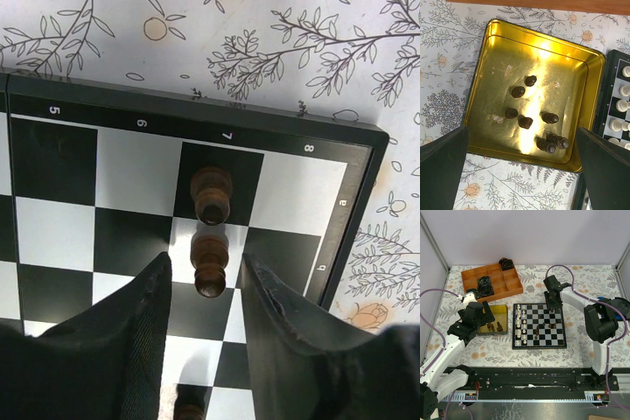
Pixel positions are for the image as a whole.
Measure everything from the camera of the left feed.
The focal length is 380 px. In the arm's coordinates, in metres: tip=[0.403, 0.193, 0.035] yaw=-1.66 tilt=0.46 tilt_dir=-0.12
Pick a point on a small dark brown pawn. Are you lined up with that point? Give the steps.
Small dark brown pawn: pixel (210, 254)
Spot straight below the gripper: (207, 261)
Gap right in the image ≈ 0.002 m
Gap up in the image ≈ 0.002 m
Image right, in the arm's axes = (cos(yaw), sin(yaw)) = (cos(-1.66), sin(-1.66)) = (-0.089, -0.996)
Image up, in the arm's axes = (-sin(yaw), cos(yaw)) = (0.996, -0.089)
Move = gap right × image right + gap up × image up = 0.002 × (-0.089, -0.996) + 0.002 × (0.996, -0.089) = (0.002, -0.002) m
New position = tip + move = (0.403, 0.193) + (0.002, -0.002) = (0.405, 0.191) m
Length of the move = √(0.002² + (-0.002)²) = 0.003 m
Lined up (within 0.02 m)? 0.003 < 0.02, so yes
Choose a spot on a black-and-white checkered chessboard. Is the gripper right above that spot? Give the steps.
Black-and-white checkered chessboard: pixel (54, 167)
Spot straight below the gripper: (207, 261)
Gap right in the image ≈ -0.058 m
Gap up in the image ≈ 0.035 m
Image right, in the arm's axes = (cos(yaw), sin(yaw)) = (cos(-1.66), sin(-1.66)) = (-0.089, -0.996)
Image up, in the arm's axes = (-sin(yaw), cos(yaw)) = (0.996, -0.089)
Move = gap right × image right + gap up × image up = -0.058 × (-0.089, -0.996) + 0.035 × (0.996, -0.089) = (0.040, 0.055) m
New position = tip + move = (0.403, 0.193) + (0.040, 0.055) = (0.443, 0.248) m
Length of the move = √(0.040² + 0.055²) = 0.068 m
Lined up (within 0.02 m)? 0.068 ≥ 0.02, so no
